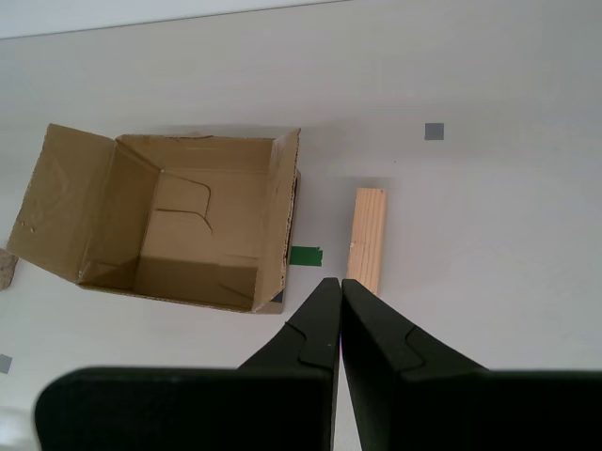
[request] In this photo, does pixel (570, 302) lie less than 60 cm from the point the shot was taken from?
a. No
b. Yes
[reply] b. Yes
